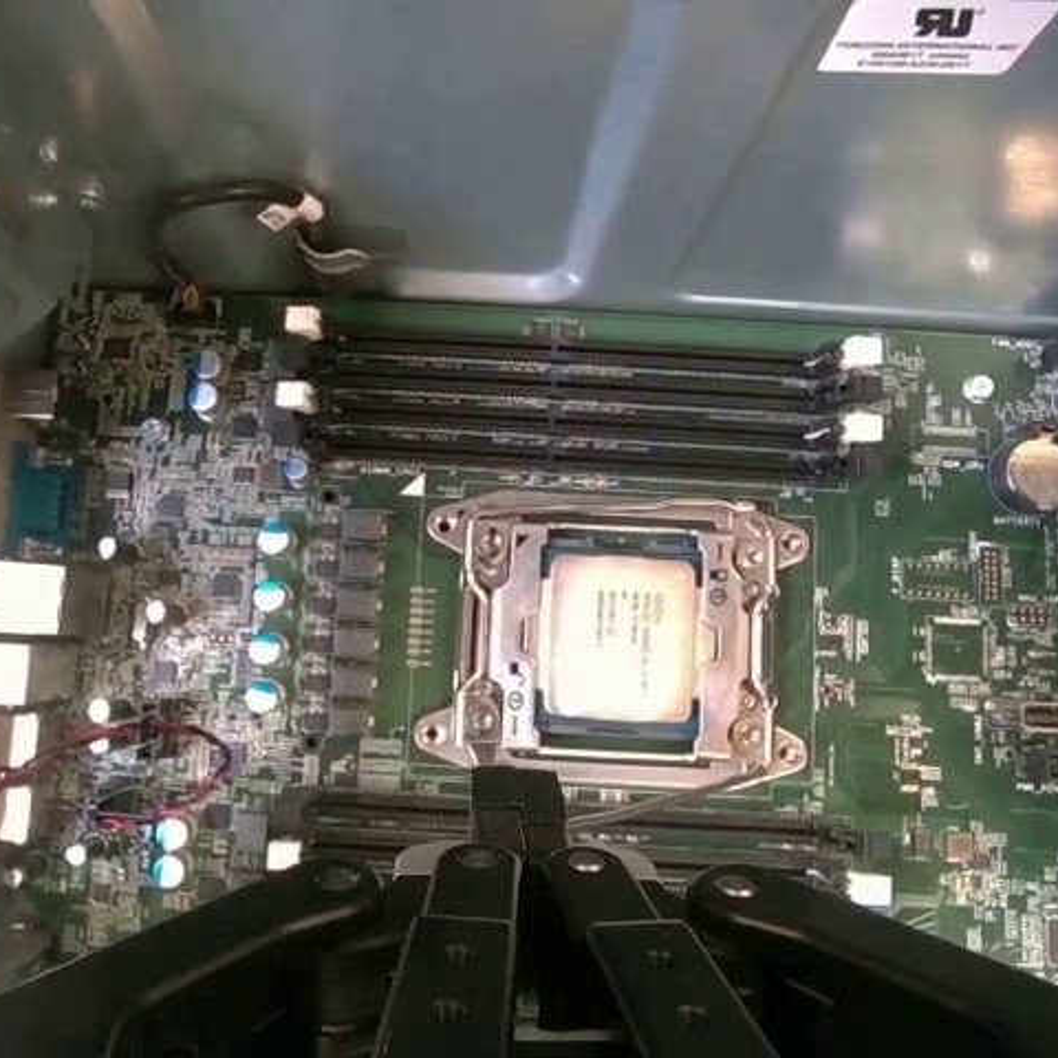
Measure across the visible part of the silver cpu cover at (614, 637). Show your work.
Physical size ≈ 7.5 cm
Endpoints: (608, 782), (621, 498)
Size in the image = √((621 - 608)² + (782 - 498)²) = 284 px
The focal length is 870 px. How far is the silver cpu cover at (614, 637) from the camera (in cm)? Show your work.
Depth = focal length · physical size / size in the image = 870 · 7.5 / 284 = 23.0 cm
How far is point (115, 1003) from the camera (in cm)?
8.3
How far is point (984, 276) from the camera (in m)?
0.212
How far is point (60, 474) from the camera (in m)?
0.233
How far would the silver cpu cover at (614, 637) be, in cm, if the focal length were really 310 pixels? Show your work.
Depth = focal length · physical size / size in the image = 310 · 7.5 / 284 = 8.2 cm
